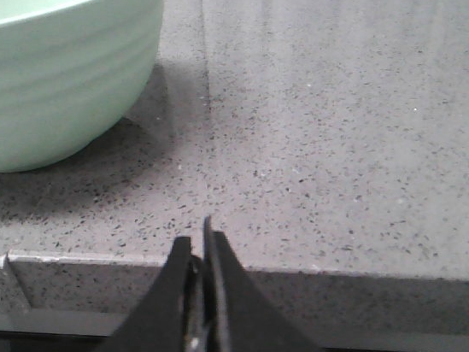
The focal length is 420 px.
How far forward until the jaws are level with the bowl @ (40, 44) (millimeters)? Approx. 67 millimetres
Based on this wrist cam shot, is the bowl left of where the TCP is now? Yes
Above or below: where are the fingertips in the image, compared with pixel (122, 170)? Below
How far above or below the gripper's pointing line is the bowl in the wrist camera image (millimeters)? 53 millimetres up
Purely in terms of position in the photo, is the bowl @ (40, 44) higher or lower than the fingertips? Higher
